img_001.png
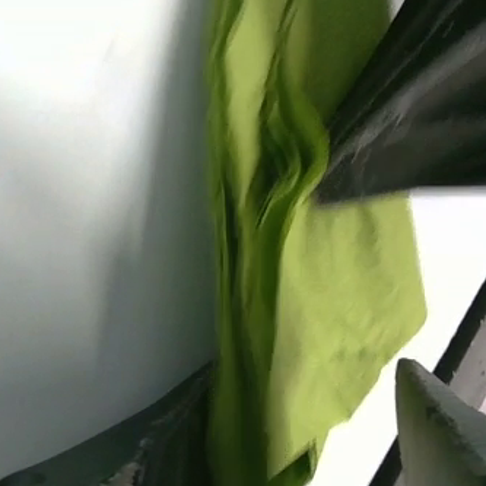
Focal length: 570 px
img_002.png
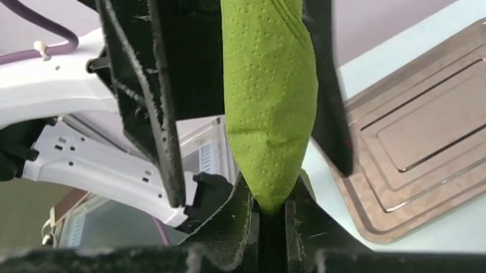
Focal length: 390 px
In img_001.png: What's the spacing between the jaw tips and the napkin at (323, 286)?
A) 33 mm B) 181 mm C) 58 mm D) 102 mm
A
